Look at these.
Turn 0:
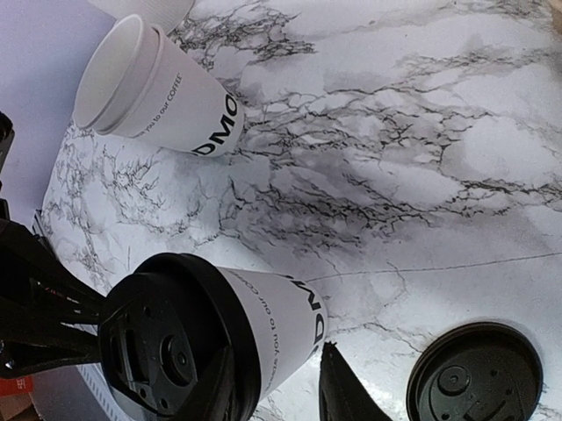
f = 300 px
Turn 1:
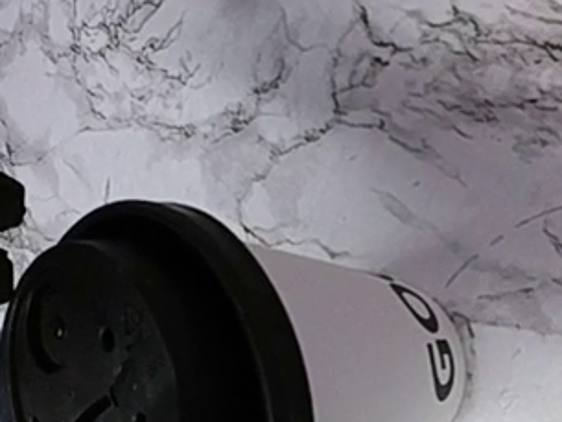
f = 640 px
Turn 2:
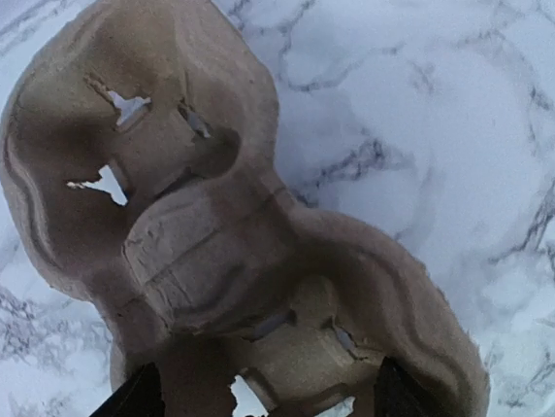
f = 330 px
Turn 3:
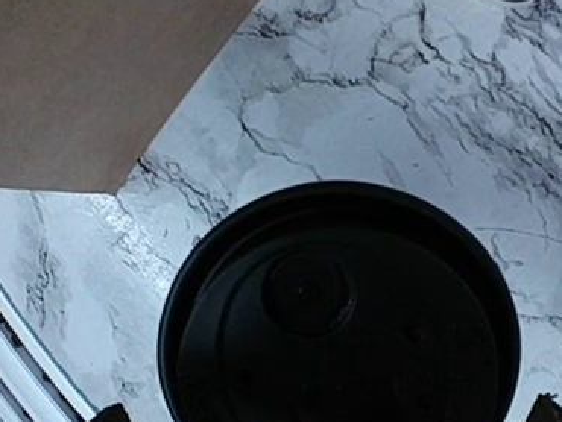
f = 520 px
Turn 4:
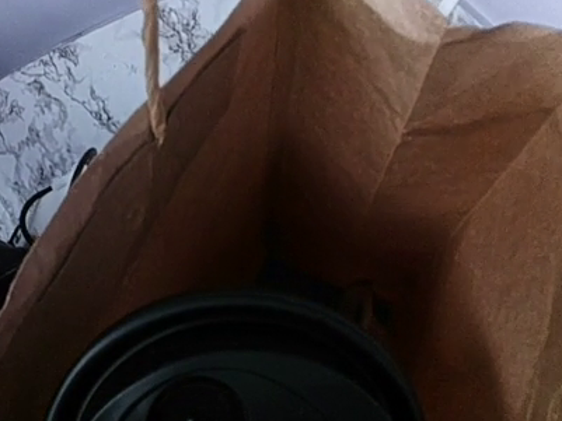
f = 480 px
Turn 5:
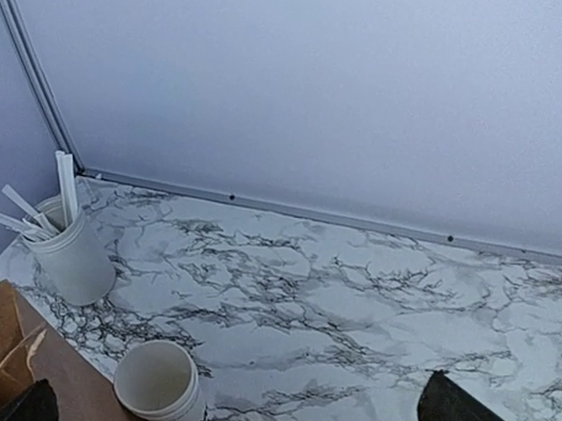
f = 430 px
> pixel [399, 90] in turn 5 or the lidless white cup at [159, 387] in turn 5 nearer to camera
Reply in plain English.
The lidless white cup at [159, 387] in turn 5, by the look of it.
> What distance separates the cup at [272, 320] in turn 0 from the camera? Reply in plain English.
It's 4.6 in away.
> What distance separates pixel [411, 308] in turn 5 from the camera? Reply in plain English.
22.8 in or so.
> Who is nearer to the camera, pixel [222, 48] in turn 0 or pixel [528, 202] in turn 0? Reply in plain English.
Pixel [528, 202] in turn 0, I think.
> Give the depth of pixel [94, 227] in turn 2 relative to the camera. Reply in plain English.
4.6 in from the camera.
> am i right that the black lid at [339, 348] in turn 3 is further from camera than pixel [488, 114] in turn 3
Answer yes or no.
No
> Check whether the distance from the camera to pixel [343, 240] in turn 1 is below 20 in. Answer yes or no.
Yes
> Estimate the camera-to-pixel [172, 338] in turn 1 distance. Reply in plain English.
Roughly 4.0 in.
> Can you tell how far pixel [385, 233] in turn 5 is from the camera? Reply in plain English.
Its depth is about 27.3 in.
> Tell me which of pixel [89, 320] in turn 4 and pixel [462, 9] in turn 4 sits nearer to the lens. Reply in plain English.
Pretty sure it's pixel [89, 320] in turn 4.
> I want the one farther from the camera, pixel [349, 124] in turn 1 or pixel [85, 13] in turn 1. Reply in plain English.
Pixel [85, 13] in turn 1 lies farther out.
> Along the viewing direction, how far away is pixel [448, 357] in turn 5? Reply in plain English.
Depth: 20.2 in.
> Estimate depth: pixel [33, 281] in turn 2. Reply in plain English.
The camera is 6.0 in from pixel [33, 281] in turn 2.
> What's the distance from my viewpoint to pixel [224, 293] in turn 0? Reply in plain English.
That's 4.2 in.
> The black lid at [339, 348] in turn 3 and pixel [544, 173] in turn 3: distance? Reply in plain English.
Best guess: 6.2 in.
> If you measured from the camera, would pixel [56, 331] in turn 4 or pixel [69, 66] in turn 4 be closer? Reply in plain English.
Pixel [56, 331] in turn 4 is closer to the camera.
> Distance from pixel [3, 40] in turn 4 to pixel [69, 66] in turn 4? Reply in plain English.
Around 4.2 in.
